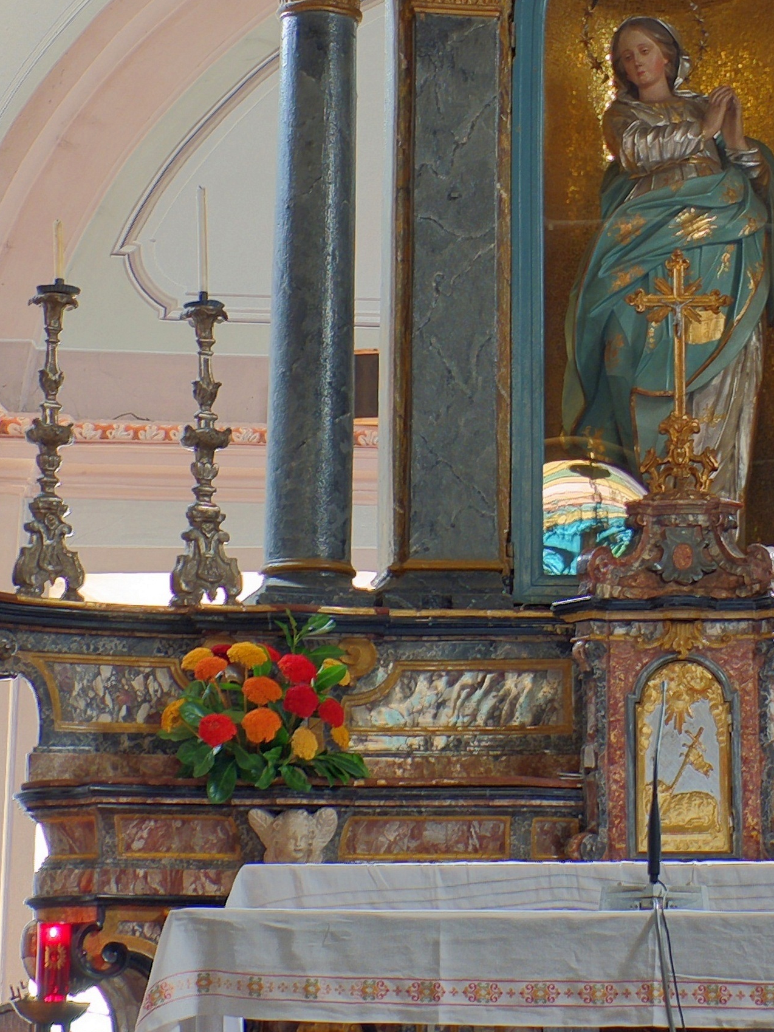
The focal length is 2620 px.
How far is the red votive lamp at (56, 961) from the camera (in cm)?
610.2
